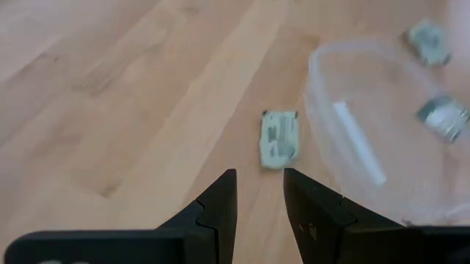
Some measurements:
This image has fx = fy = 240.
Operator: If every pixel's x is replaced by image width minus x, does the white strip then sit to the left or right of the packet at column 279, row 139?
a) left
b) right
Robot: a
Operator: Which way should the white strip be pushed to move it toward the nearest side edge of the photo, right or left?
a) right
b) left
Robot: a
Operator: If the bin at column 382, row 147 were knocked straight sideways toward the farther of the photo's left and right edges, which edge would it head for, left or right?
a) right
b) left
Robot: b
